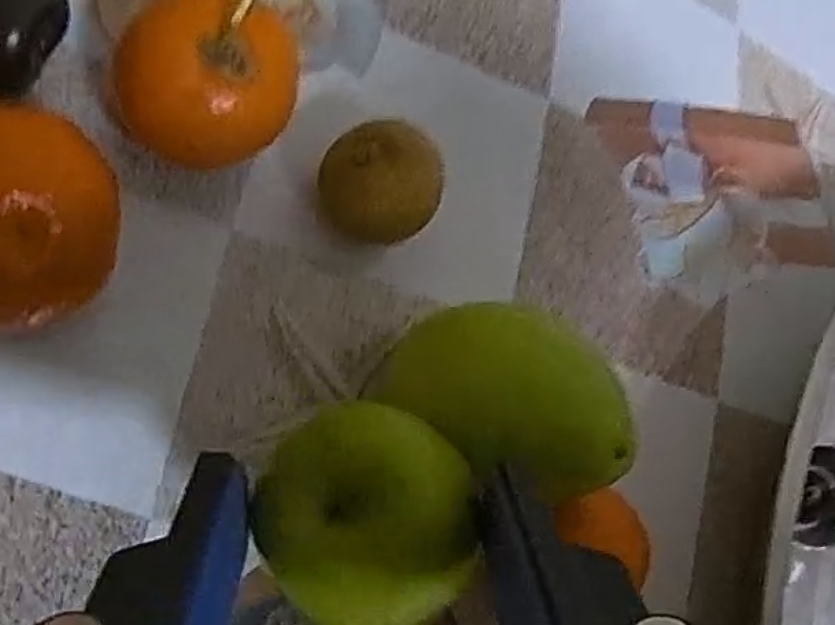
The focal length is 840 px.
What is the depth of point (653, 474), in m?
0.20
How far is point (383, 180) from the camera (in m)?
0.17
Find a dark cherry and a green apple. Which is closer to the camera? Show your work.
Dark cherry: pixel (0, 22), depth ≈ 14.9 cm
Green apple: pixel (358, 511), depth ≈ 11.2 cm
Comparison: 11.2 < 14.9
Closer to the camera: green apple
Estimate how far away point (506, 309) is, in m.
0.15
